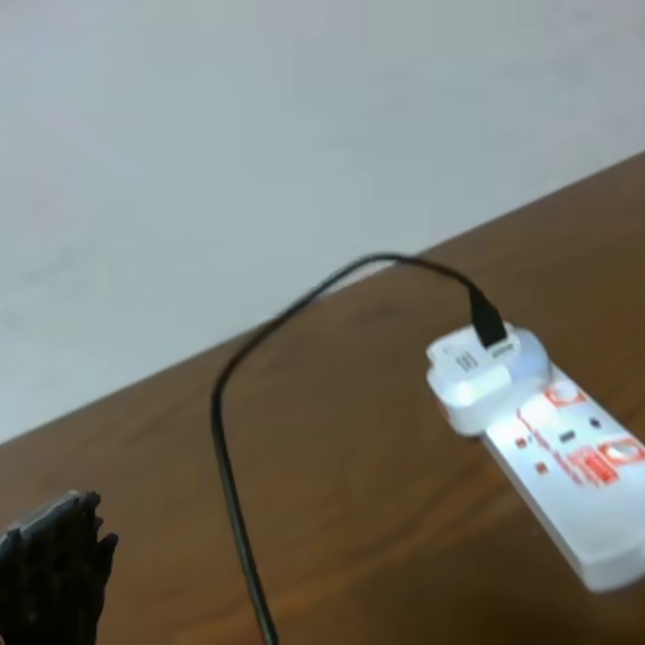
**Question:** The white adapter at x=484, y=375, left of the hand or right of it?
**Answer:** Right

